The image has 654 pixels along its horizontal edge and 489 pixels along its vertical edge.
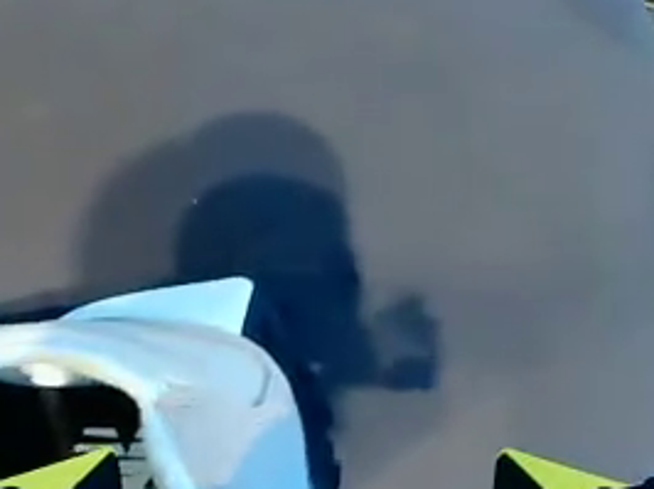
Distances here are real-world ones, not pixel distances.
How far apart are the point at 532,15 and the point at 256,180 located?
0.156 metres

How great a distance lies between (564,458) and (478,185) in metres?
0.136

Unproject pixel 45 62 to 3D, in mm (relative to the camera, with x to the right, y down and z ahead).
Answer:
(-121, -80, 192)

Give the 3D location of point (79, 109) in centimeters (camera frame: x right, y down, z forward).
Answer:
(-10.2, -5.7, 19.4)

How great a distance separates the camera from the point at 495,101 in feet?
0.715

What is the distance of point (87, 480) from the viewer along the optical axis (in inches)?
3.27

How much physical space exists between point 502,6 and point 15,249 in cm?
24.5

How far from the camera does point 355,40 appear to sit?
0.691 ft

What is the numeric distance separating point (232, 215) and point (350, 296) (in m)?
0.056

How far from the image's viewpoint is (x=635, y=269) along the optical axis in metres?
0.225

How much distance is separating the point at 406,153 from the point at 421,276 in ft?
0.167

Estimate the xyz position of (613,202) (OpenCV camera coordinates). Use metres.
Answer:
(0.139, -0.021, 0.224)

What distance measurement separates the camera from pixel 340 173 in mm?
207

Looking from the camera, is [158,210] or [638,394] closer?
[158,210]

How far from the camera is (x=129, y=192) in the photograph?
7.69 inches

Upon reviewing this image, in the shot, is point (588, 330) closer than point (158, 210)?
No

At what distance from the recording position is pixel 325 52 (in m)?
0.209

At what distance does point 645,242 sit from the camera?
0.742 ft

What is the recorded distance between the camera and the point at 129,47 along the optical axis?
0.649 feet

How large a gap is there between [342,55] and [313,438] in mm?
159
